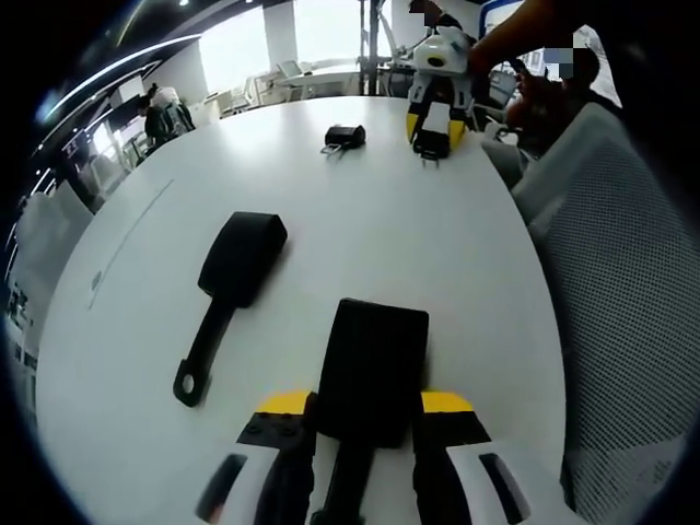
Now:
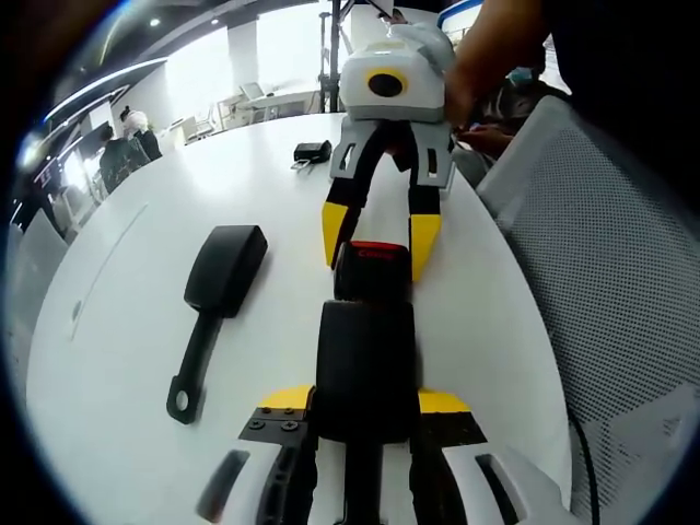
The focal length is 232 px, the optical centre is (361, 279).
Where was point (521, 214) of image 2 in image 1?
[554, 224]
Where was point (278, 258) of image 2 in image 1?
[298, 248]
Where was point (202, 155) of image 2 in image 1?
[232, 133]
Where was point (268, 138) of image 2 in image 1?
[301, 119]
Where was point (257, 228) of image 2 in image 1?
[276, 217]
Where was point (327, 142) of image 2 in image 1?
[360, 127]
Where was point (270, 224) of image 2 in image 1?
[294, 211]
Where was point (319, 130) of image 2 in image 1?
[354, 114]
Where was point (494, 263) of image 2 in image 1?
[523, 275]
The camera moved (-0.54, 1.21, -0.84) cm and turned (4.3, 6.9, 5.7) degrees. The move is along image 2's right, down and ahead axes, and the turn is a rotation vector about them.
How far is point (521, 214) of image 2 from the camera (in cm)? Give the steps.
Match in image 1: (554, 224)
Lens distortion: too large to triangulate
Depth ≈ 21.5 cm
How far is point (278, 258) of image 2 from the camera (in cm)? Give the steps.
Match in image 1: (298, 248)
Lens distortion: small
Corrected for the turn = (298, 248) rotated by (-4.3, -6.9, -5.7) degrees = (265, 273)
Parallax in y = 273 − 258 = 15 px
Pixels from centre = 273 − 279 = -6 px
Depth = (focal length × move down − pixels from centre × move ahead) / parallax = (232 × 1.21 − (-6) × (-0.84)) / 15 = (280.72 − 5.04) / 15 = 275.68 / 15 = 18.4 cm
